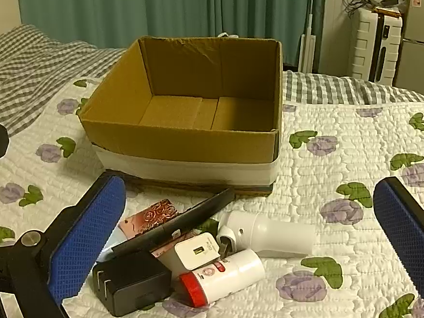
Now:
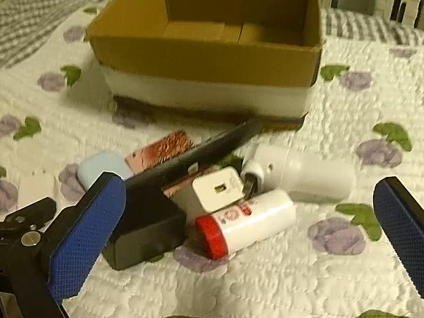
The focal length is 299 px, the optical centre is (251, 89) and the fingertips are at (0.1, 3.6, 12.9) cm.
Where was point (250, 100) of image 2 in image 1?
[223, 175]
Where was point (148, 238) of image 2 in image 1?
[141, 291]
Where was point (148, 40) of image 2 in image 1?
[133, 128]
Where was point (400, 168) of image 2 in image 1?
[360, 224]
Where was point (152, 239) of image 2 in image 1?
[144, 292]
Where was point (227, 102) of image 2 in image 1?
[202, 177]
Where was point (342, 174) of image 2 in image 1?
[304, 234]
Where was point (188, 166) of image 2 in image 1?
[172, 231]
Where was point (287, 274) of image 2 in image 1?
out of view
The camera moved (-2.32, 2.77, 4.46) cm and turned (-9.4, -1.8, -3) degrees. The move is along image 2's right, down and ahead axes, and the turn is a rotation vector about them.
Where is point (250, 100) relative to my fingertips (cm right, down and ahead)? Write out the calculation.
Same point in image 1: (223, 175)
Lens distortion: too large to triangulate
Depth by eye ≈ 27.6 cm
Right of the camera = (x - centre x) * depth / focal length = (250 - 251) * 27.6 / 299 = -0.1 cm
Down from the camera = (y - centre y) * depth / focal length = (100 - 89) * 27.6 / 299 = 1.0 cm
Offset = (right, down, depth) - fingertips = (-0.1, 1.0, 27.6) - (0.1, 3.6, 12.9) = (-0.2, -2.6, 14.7) cm
Is that point where the fingertips would close? no
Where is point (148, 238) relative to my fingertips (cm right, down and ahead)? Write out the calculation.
Same point in image 1: (141, 291)
Lens distortion: too large to triangulate
Depth by eye ≈ 18.1 cm
Right of the camera ≈ -7.2 cm
Down from the camera ≈ 10.4 cm
Offset = (right, down, depth) - fingertips = (-7.2, 10.4, 18.1) - (0.1, 3.6, 12.9) = (-7.3, 6.8, 5.2) cm
Is that point where the fingertips would close? no
